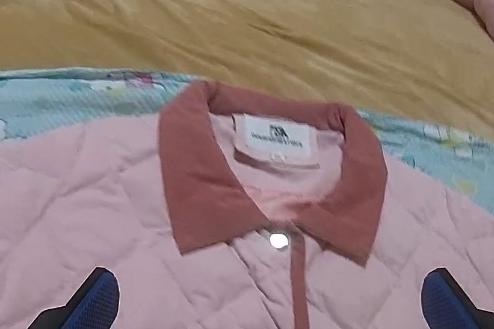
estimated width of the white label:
7.6 cm.
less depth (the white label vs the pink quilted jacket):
The pink quilted jacket.
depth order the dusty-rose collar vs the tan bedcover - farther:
The tan bedcover.
